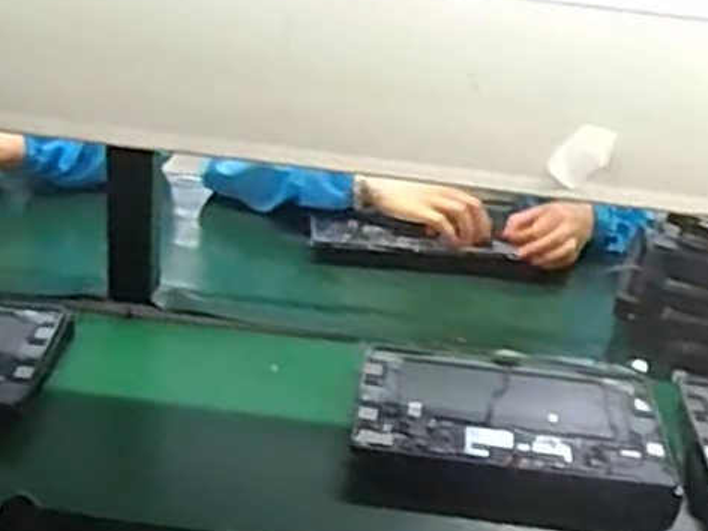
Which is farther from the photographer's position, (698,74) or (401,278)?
(401,278)

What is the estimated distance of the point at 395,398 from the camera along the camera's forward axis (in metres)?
0.903

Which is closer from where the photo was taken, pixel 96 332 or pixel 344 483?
pixel 344 483

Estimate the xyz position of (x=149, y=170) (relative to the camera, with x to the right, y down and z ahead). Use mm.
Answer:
(-189, -88, 1005)

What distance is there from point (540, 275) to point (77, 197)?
0.565m

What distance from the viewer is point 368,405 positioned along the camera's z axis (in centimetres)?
88.2

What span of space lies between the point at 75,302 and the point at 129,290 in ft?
0.175

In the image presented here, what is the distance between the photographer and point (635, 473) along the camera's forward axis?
85.1 cm

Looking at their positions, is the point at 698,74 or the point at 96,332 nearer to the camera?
the point at 698,74

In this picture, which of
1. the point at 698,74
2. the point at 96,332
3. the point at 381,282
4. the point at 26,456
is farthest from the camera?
the point at 381,282

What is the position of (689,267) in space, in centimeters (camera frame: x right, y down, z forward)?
(31.8, 0.2, 103.1)

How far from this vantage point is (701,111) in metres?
0.261

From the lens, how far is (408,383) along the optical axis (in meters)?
0.929

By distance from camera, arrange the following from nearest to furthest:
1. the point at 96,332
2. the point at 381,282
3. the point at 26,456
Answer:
the point at 26,456 < the point at 96,332 < the point at 381,282

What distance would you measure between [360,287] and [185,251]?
307 millimetres

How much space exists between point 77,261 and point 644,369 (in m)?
0.723

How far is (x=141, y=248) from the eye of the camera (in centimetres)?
103.6

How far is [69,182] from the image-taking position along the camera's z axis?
4.267ft

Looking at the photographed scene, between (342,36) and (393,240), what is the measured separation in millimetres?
947

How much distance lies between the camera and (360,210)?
4.222 ft

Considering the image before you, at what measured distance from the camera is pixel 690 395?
0.958 meters

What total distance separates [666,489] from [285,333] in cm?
38.0

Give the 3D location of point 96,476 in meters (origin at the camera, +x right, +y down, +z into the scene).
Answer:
(-0.199, 0.163, 0.834)
